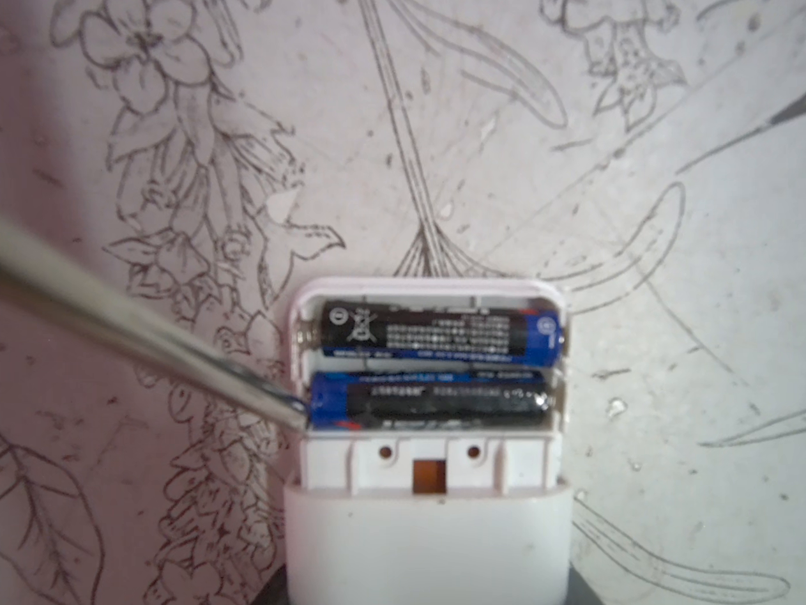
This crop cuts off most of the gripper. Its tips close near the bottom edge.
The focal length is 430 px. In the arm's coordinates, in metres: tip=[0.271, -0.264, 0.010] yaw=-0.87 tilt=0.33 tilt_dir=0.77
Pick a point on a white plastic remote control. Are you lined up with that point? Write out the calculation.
White plastic remote control: at (425, 551)
Going straight down, the gripper lands at: (423, 597)
Gap right in the picture ≈ 0.001 m
Gap up in the picture ≈ 0.021 m
Picture right, in the arm's axes = (cos(yaw), sin(yaw)) = (cos(-0.87), sin(-0.87)) = (0.645, -0.764)
Picture up, in the arm's axes = (-sin(yaw), cos(yaw)) = (0.764, 0.645)
Move = gap right × picture right + gap up × picture up = 0.001 × (0.645, -0.764) + 0.021 × (0.764, 0.645) = (0.017, 0.013) m
New position = tip + move = (0.271, -0.264) + (0.017, 0.013) = (0.288, -0.251) m
Distance to move = √(0.017² + 0.013²) = 0.021 m
Lined up (within 0.02 m)? 0.021 ≥ 0.02, so no
